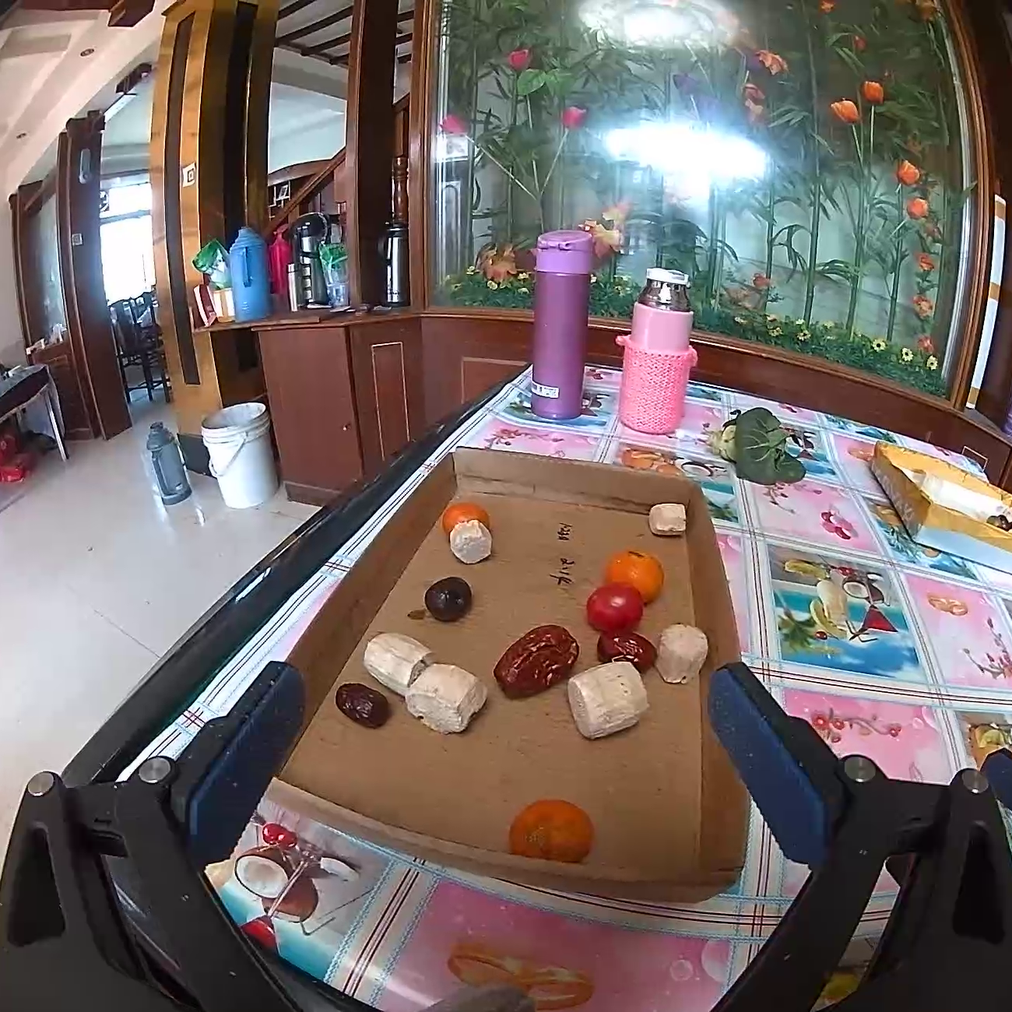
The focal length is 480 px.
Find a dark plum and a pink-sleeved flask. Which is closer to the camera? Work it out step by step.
Dark plum: pixel (448, 599), depth ~ 26.8 cm
Pink-sleeved flask: pixel (655, 362), depth ~ 47.9 cm
Depths: 26.8 < 47.9
Closer to the camera: dark plum
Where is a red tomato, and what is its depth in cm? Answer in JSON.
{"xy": [615, 607], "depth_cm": 25.5}
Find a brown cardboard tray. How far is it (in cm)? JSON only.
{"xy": [711, 560], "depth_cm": 28.7}
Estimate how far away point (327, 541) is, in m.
0.34
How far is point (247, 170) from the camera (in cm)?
143.5
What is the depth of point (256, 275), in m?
1.39
